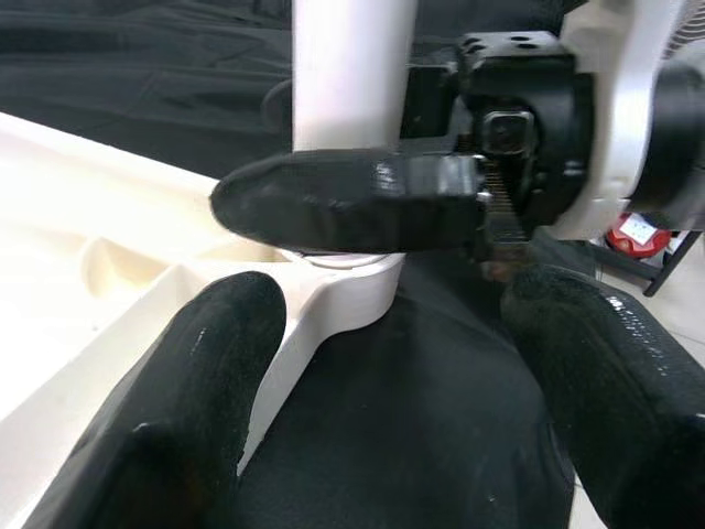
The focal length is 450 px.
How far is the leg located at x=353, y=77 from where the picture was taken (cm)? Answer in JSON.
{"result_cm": 12.5}
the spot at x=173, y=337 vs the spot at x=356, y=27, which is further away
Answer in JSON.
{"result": "spot at x=356, y=27"}
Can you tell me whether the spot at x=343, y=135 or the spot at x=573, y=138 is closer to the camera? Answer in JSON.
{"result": "spot at x=573, y=138"}
